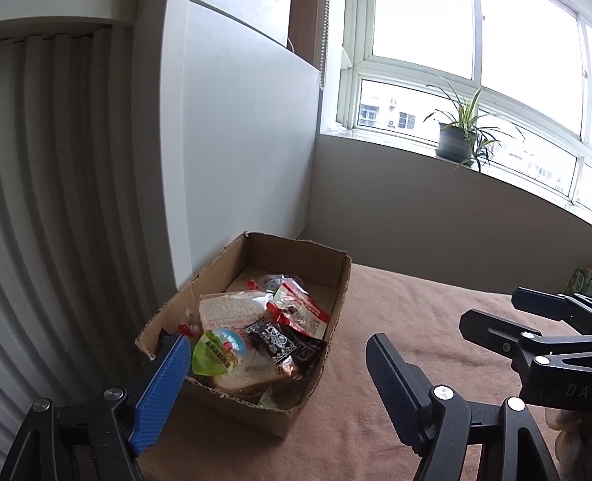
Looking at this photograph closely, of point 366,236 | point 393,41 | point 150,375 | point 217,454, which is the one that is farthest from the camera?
point 393,41

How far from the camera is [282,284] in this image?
346mm

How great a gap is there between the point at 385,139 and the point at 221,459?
1424 millimetres

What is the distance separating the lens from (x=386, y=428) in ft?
0.722

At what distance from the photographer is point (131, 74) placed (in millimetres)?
195

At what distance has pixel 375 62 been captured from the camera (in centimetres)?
123.8

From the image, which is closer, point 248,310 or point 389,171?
point 248,310

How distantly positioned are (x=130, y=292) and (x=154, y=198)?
0.173 meters

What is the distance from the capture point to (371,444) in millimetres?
203

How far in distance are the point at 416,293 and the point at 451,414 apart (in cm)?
39.5

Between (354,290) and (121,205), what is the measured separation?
348mm

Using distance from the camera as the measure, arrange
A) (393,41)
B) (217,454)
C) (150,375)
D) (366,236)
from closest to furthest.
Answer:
(150,375), (217,454), (366,236), (393,41)

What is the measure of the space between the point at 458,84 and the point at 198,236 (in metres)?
1.557

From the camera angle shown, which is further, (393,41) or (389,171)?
(393,41)

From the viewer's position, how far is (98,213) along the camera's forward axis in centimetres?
28.8

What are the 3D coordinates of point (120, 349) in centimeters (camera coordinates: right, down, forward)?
(-28.5, 17.4, 35.9)

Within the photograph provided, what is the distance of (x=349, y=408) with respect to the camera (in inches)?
9.51

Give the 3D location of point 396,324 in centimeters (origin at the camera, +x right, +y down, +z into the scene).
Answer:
(14.1, 11.5, 35.6)

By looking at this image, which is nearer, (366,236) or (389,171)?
(389,171)

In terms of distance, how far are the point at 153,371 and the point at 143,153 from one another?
0.728 ft

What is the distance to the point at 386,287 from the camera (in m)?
0.430

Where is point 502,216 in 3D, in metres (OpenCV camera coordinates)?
(0.665, -0.091, 0.709)

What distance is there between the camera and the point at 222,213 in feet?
1.256
